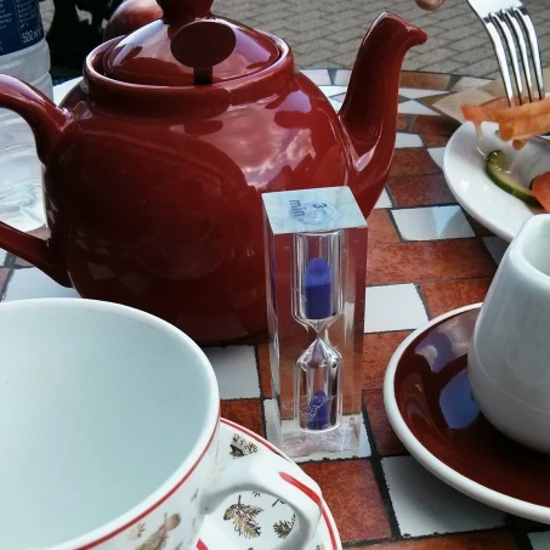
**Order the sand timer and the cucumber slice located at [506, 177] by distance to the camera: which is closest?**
the sand timer

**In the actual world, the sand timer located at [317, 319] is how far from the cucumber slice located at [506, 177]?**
7.6 inches

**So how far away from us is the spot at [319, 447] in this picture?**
19.9 inches

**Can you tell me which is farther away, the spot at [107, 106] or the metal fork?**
the metal fork

